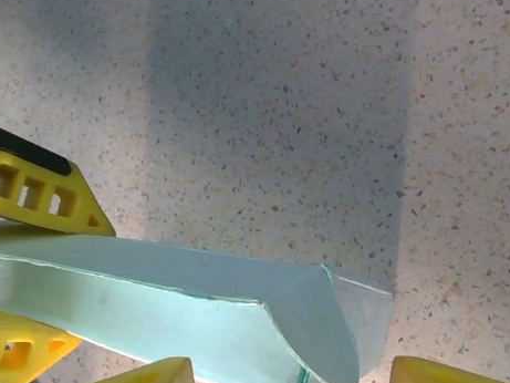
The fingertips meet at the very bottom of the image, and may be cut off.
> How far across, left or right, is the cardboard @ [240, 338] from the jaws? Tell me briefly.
It comes to 1.4 centimeters to the left.
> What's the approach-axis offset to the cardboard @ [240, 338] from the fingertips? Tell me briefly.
Estimated 2.8 centimeters.
